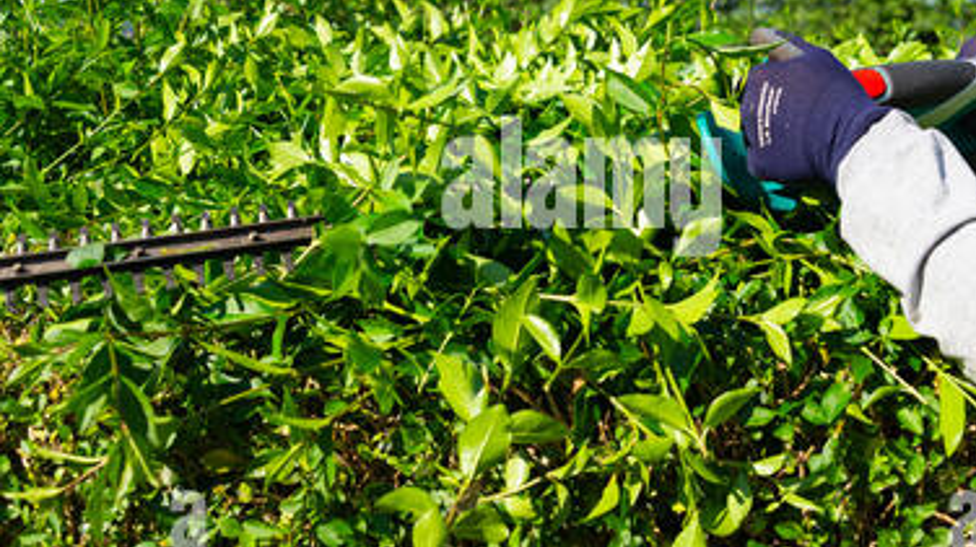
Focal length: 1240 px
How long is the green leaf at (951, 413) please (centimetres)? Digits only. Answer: 5.7
